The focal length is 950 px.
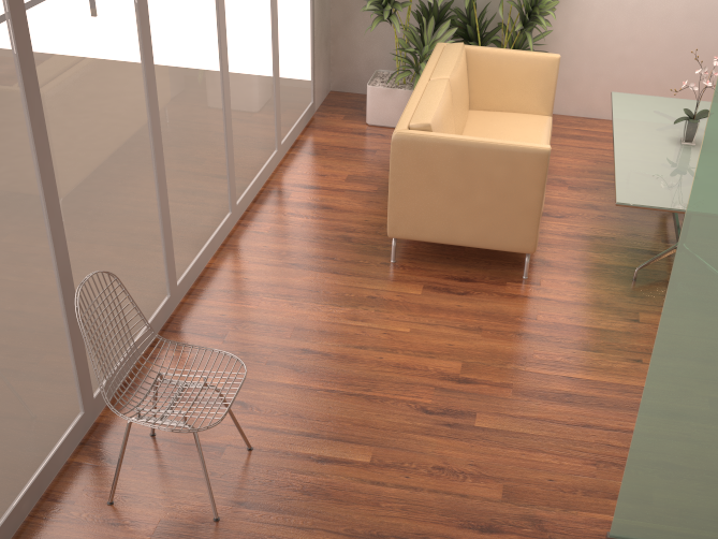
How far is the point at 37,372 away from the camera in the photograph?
146 inches

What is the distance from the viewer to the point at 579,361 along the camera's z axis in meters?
4.76

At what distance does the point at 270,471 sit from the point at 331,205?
263 centimetres

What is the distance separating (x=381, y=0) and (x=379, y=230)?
198 cm

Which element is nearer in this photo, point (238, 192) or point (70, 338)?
point (70, 338)

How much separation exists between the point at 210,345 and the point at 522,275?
1876 millimetres

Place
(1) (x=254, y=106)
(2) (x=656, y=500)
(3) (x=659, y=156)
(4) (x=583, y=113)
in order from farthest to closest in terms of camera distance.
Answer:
(4) (x=583, y=113) → (1) (x=254, y=106) → (3) (x=659, y=156) → (2) (x=656, y=500)

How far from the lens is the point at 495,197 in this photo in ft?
17.3

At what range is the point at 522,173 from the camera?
5192 mm

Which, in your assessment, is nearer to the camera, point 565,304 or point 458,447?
point 458,447

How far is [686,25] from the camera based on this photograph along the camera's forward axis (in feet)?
24.2

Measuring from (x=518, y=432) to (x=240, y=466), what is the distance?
1261 millimetres

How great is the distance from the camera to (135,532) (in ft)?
12.0

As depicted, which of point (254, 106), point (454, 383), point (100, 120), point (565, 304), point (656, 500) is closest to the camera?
point (656, 500)

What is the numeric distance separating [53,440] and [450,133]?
2951mm

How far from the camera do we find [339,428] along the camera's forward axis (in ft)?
13.9

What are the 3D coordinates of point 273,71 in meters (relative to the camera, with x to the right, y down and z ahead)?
(-0.56, -1.29, 6.46)

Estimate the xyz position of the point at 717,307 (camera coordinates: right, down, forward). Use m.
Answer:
(1.18, 0.12, 3.08)

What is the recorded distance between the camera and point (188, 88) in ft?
16.4

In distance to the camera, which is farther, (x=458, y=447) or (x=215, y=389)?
(x=458, y=447)

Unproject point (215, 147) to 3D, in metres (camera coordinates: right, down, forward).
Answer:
(-0.80, -0.67, 5.47)

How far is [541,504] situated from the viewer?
383 cm

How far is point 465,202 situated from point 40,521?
9.24 ft
